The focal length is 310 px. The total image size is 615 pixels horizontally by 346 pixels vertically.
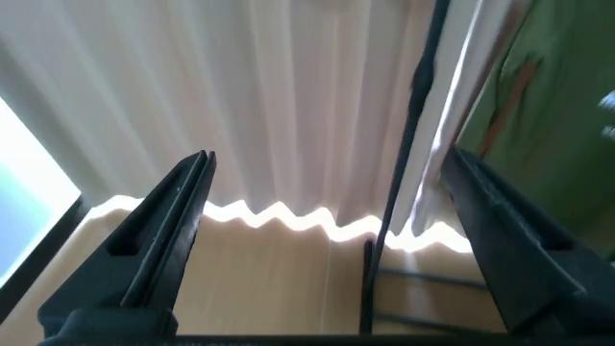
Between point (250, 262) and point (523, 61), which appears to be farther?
point (250, 262)

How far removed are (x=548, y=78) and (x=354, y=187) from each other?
2.032 feet

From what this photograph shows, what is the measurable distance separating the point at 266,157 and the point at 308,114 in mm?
242

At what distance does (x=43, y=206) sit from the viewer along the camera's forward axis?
1206mm

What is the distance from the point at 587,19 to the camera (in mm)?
487

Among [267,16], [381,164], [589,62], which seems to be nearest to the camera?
[589,62]

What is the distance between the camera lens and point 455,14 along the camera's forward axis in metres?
0.619

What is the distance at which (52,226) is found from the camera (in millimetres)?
1232

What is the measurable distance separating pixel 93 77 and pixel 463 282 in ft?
4.329

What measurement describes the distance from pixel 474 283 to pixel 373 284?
0.336 metres

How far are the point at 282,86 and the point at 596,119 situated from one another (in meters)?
0.638

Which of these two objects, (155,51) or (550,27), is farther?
(155,51)

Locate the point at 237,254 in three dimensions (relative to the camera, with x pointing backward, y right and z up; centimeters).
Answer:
(-117.1, -24.8, -30.8)

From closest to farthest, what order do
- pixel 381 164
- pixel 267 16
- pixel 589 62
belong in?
pixel 589 62 → pixel 267 16 → pixel 381 164

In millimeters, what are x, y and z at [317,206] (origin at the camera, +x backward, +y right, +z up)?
(-1207, 54, -131)

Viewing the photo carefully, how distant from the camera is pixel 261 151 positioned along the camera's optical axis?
1023 millimetres

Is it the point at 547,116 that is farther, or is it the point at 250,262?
the point at 250,262

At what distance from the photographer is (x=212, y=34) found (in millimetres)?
736

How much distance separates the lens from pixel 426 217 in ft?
3.568

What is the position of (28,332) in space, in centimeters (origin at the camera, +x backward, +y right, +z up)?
(-103.1, -91.8, -53.5)

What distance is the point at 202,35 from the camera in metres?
0.740

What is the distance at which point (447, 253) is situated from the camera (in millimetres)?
1119

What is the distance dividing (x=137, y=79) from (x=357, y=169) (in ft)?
2.303
